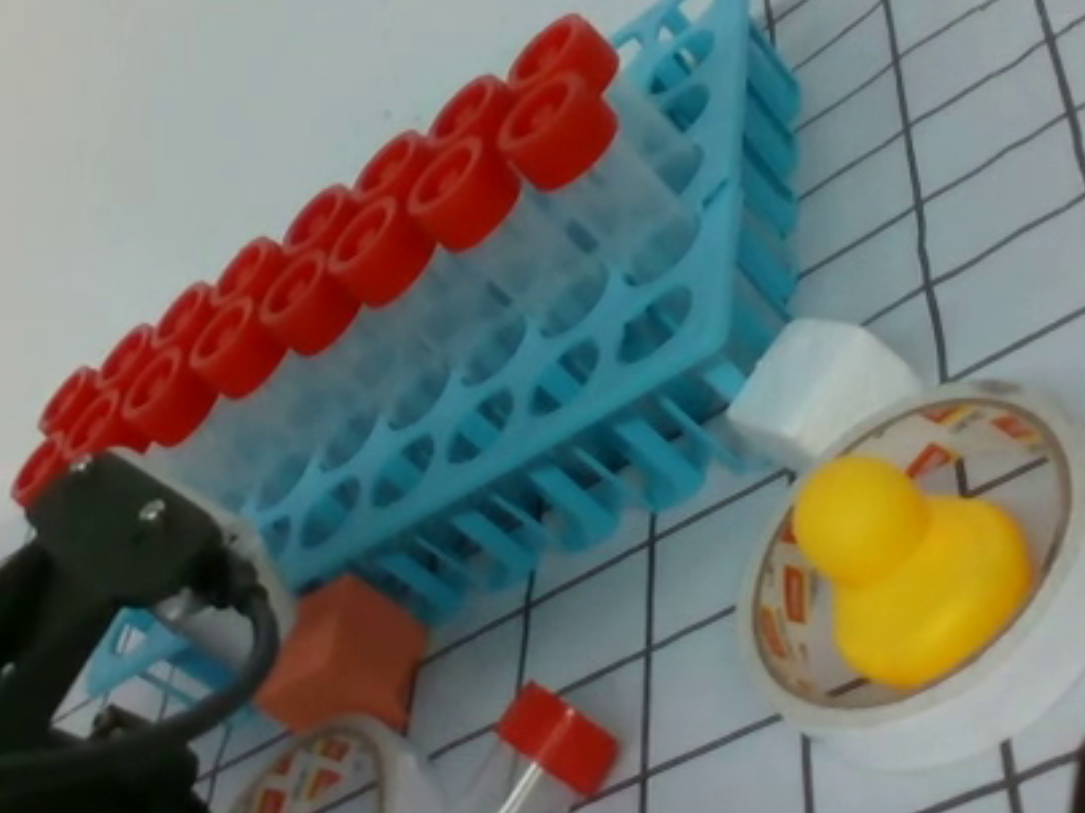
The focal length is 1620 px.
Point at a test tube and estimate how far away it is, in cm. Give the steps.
Pixel: (472, 203)
Opposite edges: (432, 162), (586, 317)
Size in the image = √((586 − 432)² + (317 − 162)²) = 218 px
Actual size ≈ 5.3 cm
Distance = focal length × actual size ÷ size in the image = 1620 × 5.3 ÷ 218 = 39.4 cm
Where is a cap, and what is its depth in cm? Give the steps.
Pixel: (545, 728)
Opposite edges: (512, 706), (607, 772)
Size in the image = √((607 − 512)² + (772 − 706)²) = 116 px
Actual size ≈ 2.6 cm
Distance = focal length × actual size ÷ size in the image = 1620 × 2.6 ÷ 116 = 36.3 cm
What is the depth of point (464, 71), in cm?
59.9
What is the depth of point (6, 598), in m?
0.314
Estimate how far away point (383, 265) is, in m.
0.394
